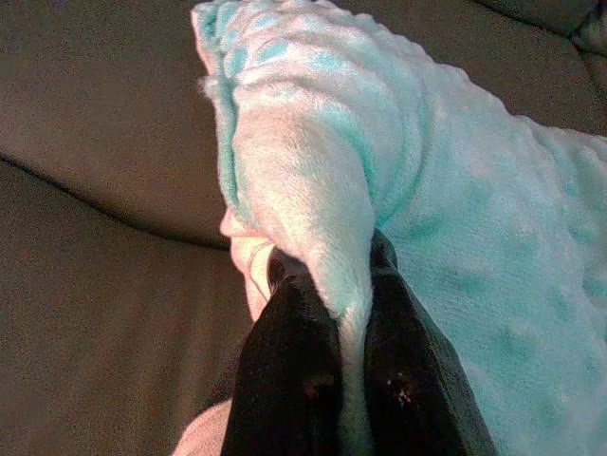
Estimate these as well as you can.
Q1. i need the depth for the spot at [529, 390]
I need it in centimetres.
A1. 10 cm.

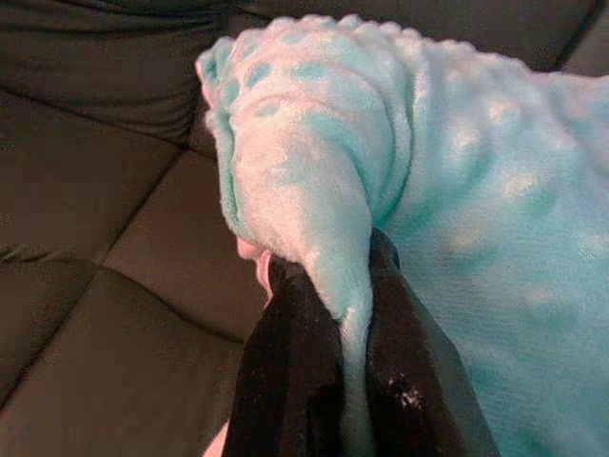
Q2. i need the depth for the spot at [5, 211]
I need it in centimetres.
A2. 44 cm.

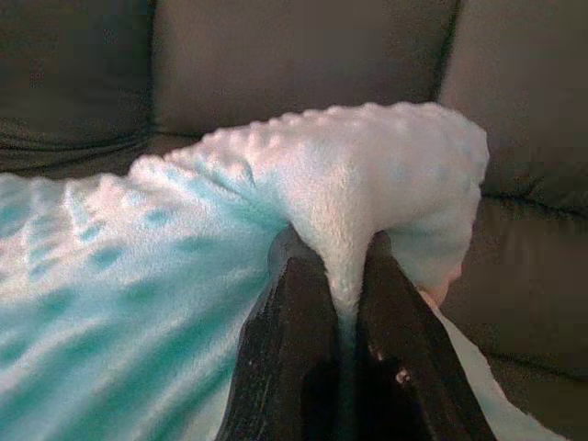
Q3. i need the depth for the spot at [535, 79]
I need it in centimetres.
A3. 51 cm.

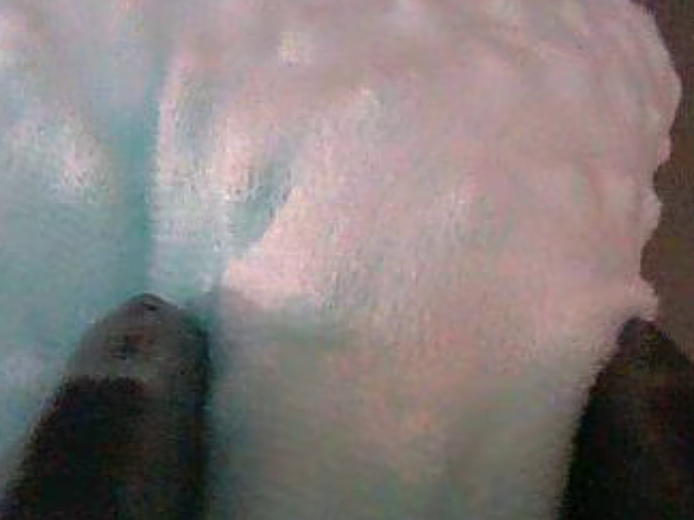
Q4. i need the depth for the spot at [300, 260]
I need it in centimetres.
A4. 9 cm.

